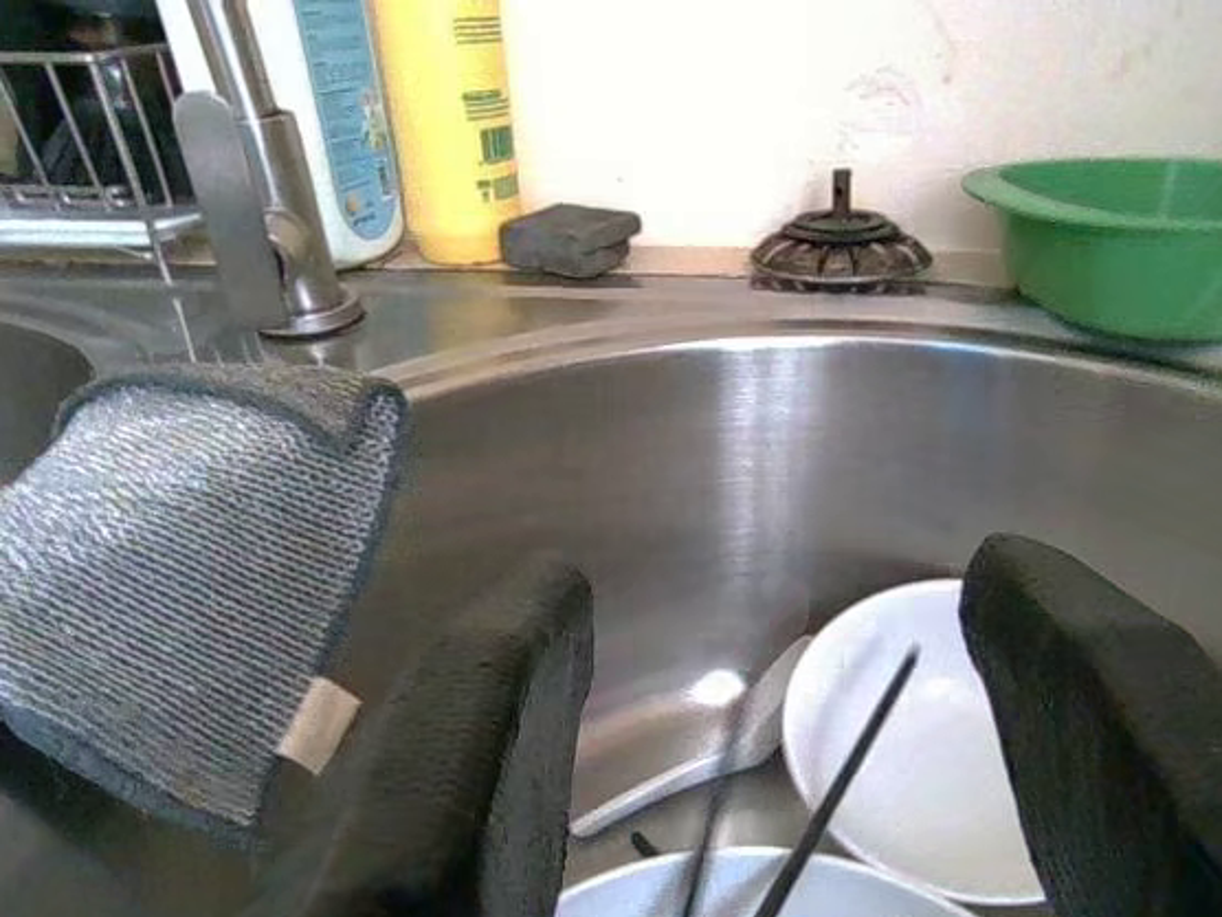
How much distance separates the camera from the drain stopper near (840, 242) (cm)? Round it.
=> 37 centimetres.
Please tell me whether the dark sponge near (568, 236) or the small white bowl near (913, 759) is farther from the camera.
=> The dark sponge.
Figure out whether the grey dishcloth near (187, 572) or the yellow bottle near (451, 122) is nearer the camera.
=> The grey dishcloth.
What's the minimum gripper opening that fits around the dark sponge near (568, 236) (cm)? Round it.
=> 6 centimetres.
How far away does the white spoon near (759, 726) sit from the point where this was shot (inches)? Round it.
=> 15 inches.
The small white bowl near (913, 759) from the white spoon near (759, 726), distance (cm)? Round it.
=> 7 centimetres.
